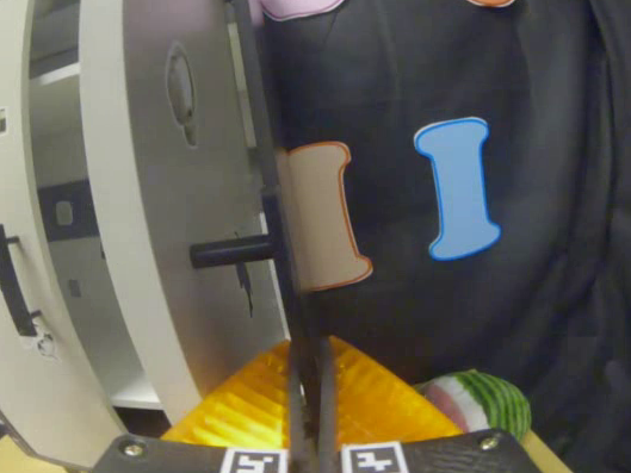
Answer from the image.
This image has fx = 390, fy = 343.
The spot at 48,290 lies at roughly 12in from the camera.
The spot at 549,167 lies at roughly 24in from the camera.
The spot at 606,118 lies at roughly 21in from the camera.
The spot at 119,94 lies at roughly 3in from the camera.
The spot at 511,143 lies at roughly 25in from the camera.
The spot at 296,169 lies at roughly 26in from the camera.
